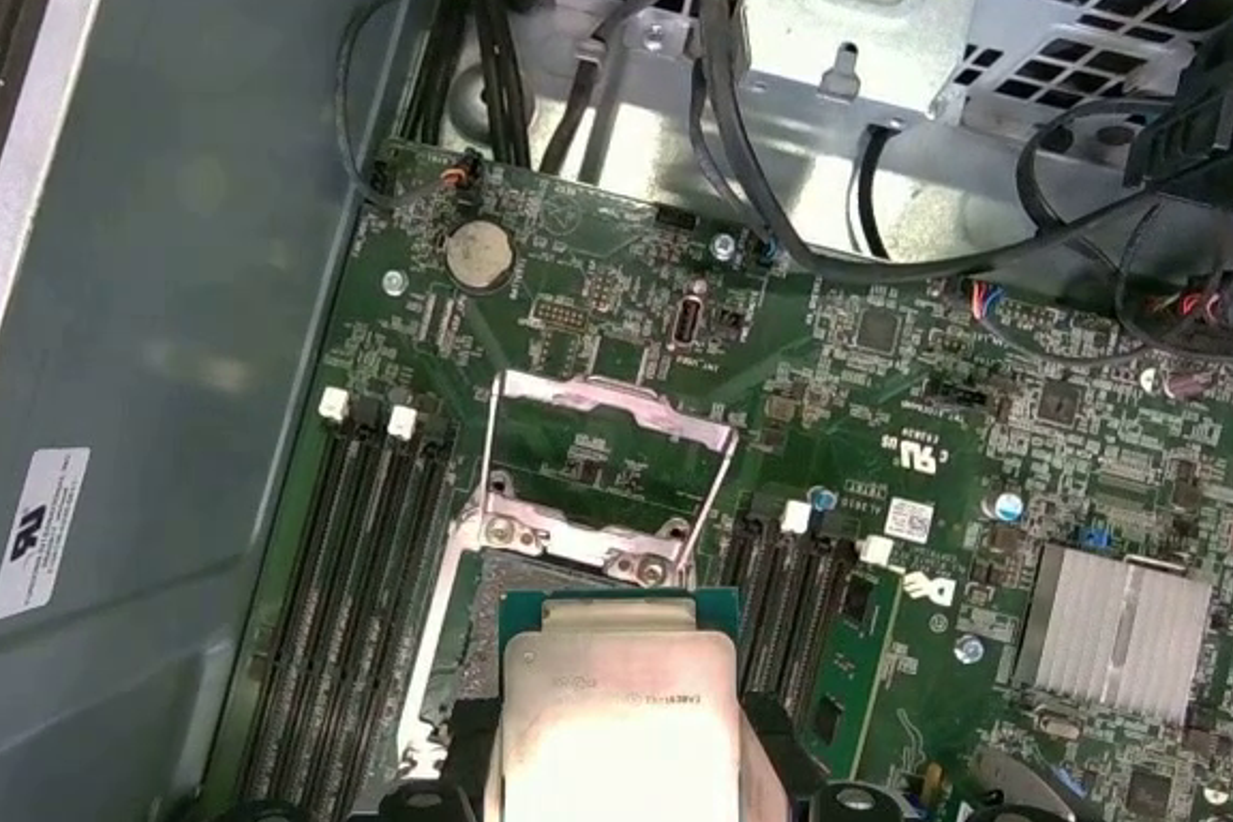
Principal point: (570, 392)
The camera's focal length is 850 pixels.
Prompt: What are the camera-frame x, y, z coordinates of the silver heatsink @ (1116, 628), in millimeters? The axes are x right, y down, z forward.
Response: 155, 67, 238

